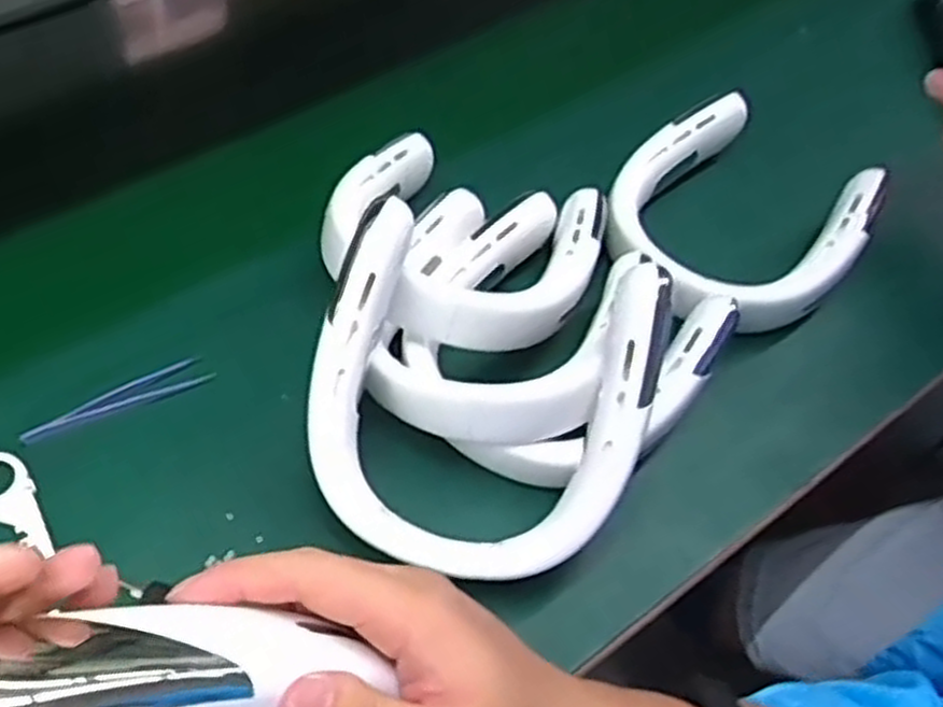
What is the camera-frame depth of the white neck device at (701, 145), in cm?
65.6
